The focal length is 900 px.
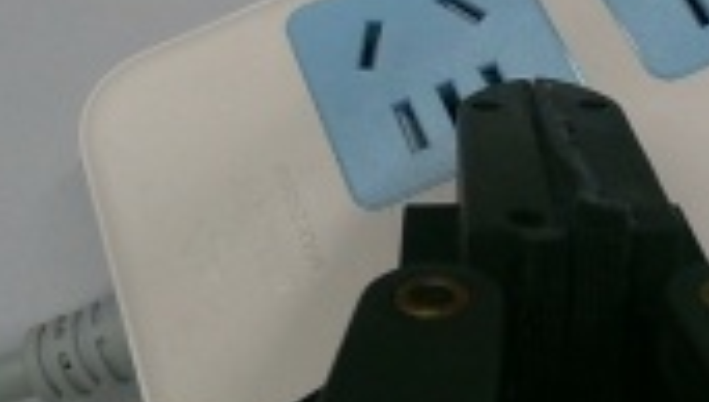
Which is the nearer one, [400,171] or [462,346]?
[462,346]

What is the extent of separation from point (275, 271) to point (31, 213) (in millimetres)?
66

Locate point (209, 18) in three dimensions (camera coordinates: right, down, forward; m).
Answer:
(-0.027, -0.035, 0.173)

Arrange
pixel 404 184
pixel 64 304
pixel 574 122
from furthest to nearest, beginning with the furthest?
pixel 64 304 → pixel 404 184 → pixel 574 122

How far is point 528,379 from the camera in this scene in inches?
3.09

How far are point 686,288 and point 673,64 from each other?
0.170ft

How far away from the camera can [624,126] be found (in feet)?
0.30

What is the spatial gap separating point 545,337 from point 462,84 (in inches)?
2.02

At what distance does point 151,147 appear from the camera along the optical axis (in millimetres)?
128

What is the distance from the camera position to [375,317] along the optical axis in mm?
72

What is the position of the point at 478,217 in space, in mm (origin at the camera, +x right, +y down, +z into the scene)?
(11, 1, 81)

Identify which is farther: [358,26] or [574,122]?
[358,26]

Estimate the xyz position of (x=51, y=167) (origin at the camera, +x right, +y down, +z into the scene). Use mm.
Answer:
(-53, -6, 167)

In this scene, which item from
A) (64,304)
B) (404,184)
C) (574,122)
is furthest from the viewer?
(64,304)

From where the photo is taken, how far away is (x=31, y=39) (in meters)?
0.18

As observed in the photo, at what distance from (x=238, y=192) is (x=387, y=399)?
6.4 cm

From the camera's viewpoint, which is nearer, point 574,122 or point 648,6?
point 574,122

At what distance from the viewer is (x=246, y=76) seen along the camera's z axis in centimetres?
12.9

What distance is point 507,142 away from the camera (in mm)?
91

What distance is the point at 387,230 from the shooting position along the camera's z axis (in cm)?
11.6

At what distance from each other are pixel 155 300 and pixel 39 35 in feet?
0.27

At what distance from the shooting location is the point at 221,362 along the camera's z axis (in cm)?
11.5
